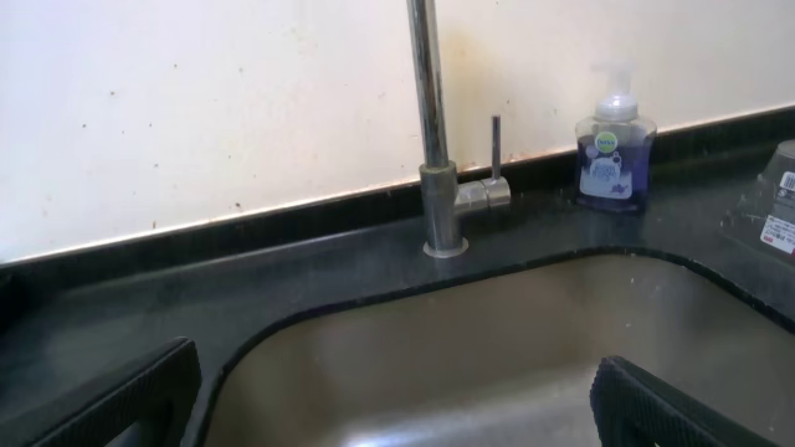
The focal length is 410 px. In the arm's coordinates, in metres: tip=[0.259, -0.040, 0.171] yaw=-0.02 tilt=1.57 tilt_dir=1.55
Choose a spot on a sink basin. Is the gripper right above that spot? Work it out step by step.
Sink basin: at (456, 365)
Spot straight below the gripper: below the picture
Gap right in the picture ≈ 0.010 m
Gap up in the picture ≈ 0.240 m
Picture right, in the arm's axes = (cos(yaw), sin(yaw)) = (cos(-0.02), sin(-0.02)) = (1.000, -0.020)
Picture up, in the arm's axes = (-sin(yaw), cos(yaw)) = (0.020, 1.000)
Move = gap right × picture right + gap up × picture up = 0.010 × (1.000, -0.020) + 0.240 × (0.020, 1.000) = (0.015, 0.240) m
Target = tip + move = (0.259, -0.040) + (0.015, 0.240) = (0.274, 0.200) m
Length of the move = √(0.015² + 0.240²) = 0.240 m
Lined up (within 0.02 m)? 0.240 ≥ 0.02, so no
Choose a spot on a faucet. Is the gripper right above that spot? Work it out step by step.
Faucet: at (451, 199)
Spot straight below the gripper: below the picture
Gap right in the picture ≈ 0.032 m
Gap up in the picture ≈ 0.292 m
Picture right, in the arm's axes = (cos(yaw), sin(yaw)) = (cos(-0.02), sin(-0.02)) = (1.000, -0.020)
Picture up, in the arm's axes = (-sin(yaw), cos(yaw)) = (0.020, 1.000)
Move = gap right × picture right + gap up × picture up = 0.032 × (1.000, -0.020) + 0.292 × (0.020, 1.000) = (0.038, 0.291) m
Target = tip + move = (0.259, -0.040) + (0.038, 0.291) = (0.297, 0.251) m
Length of the move = √(0.038² + 0.291²) = 0.293 m
Lined up (within 0.02 m)? 0.293 ≥ 0.02, so no
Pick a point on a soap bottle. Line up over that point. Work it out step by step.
Soap bottle: at (616, 134)
Spot straight below the gripper: below the picture
Gap right in the picture ≈ 0.217 m
Gap up in the picture ≈ 0.356 m
Picture right, in the arm's axes = (cos(yaw), sin(yaw)) = (cos(-0.02), sin(-0.02)) = (1.000, -0.020)
Picture up, in the arm's axes = (-sin(yaw), cos(yaw)) = (0.020, 1.000)
Move = gap right × picture right + gap up × picture up = 0.217 × (1.000, -0.020) + 0.356 × (0.020, 1.000) = (0.224, 0.352) m
Target = tip + move = (0.259, -0.040) + (0.224, 0.352) = (0.483, 0.312) m
Length of the move = √(0.224² + 0.352²) = 0.417 m
Lined up before moving (within 0.02 m)? 0.417 ≥ 0.02, so no
